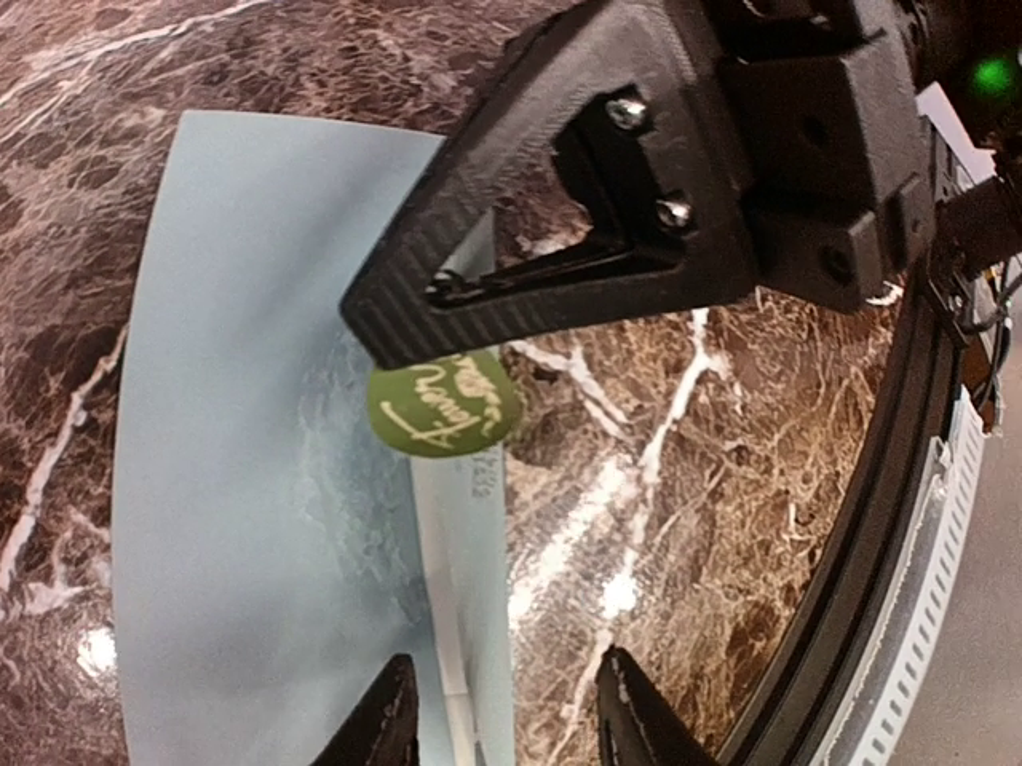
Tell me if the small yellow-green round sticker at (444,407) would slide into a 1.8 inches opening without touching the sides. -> Yes
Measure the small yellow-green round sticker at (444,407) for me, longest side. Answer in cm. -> 3.0 centimeters, roughly.
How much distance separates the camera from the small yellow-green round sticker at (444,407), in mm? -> It's 107 millimeters away.
